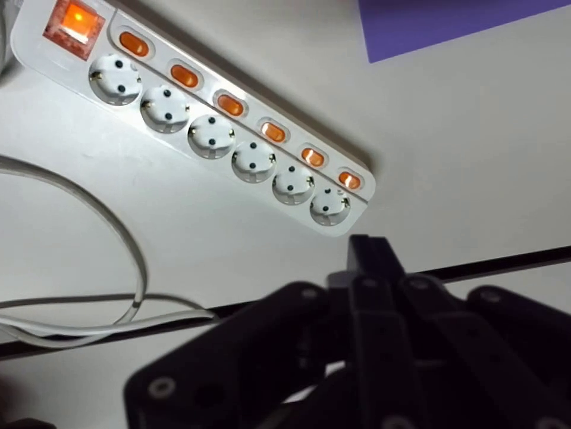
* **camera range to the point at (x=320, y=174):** 39.1 cm
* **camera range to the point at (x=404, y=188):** 45.1 cm
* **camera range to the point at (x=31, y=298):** 46.0 cm
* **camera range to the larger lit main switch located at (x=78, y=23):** 32.1 cm
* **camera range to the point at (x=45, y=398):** 52.4 cm
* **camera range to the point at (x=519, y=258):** 51.5 cm
